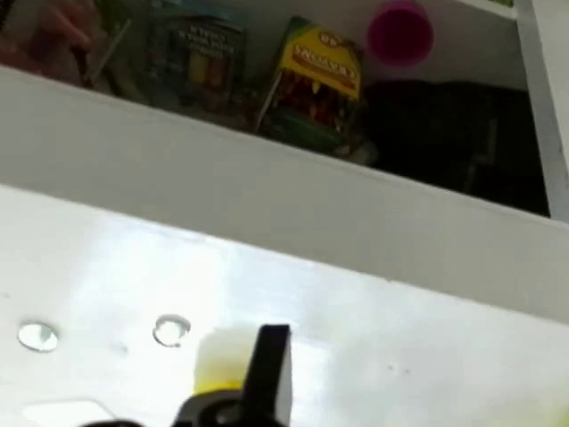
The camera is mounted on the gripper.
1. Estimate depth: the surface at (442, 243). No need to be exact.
31 centimetres
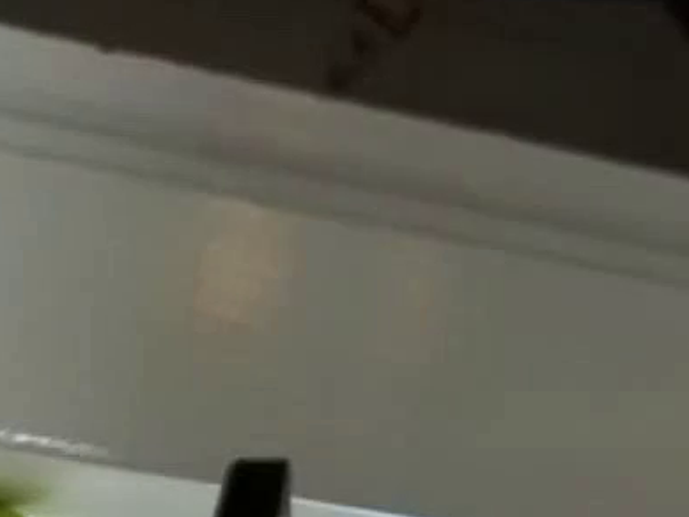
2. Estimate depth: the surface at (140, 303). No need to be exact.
28 centimetres
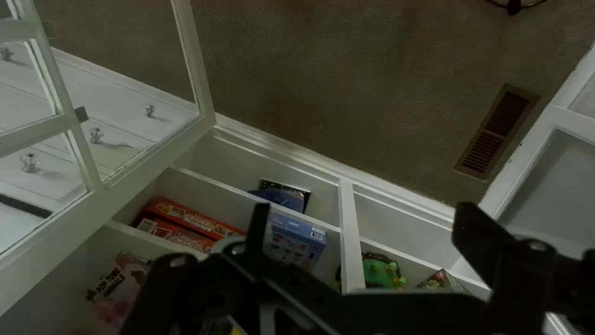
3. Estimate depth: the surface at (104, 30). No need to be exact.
106 centimetres
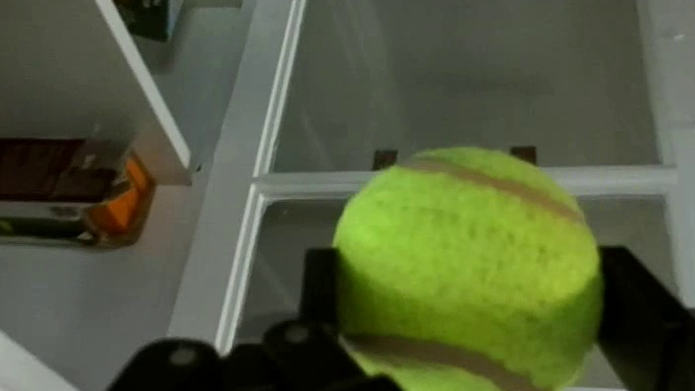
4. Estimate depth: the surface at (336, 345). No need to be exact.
12 centimetres
